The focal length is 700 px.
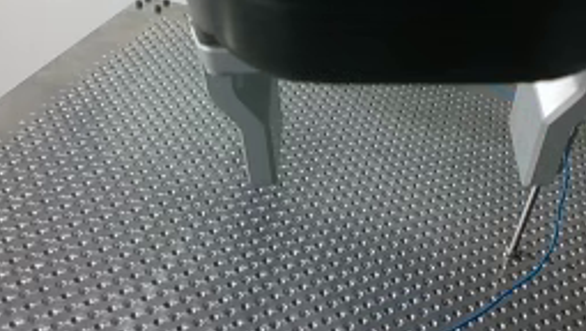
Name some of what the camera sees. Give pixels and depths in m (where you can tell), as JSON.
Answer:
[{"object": "post", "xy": [527, 212], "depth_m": 0.674}, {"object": "cable", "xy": [492, 302]}]

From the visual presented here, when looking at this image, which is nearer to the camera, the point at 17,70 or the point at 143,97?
the point at 143,97

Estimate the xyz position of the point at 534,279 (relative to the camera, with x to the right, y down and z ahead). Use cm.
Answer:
(23.6, 11.1, 67.2)

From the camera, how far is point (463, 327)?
60.8 centimetres

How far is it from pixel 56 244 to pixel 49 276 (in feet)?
0.135

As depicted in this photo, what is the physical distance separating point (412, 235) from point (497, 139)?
25.0 cm

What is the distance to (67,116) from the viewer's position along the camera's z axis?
808 millimetres

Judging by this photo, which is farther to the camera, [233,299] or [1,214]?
[1,214]

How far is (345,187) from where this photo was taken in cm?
76.1

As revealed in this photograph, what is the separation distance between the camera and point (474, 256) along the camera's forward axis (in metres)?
0.692

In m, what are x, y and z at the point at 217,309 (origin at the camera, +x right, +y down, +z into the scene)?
(-0.063, 0.121, 0.599)

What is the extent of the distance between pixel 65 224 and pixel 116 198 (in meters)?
0.057

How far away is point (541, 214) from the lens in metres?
0.760

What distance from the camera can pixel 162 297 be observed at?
60.3cm

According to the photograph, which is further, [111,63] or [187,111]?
[111,63]

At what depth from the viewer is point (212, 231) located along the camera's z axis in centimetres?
67.8

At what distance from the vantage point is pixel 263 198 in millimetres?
726

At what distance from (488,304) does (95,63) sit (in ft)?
1.889
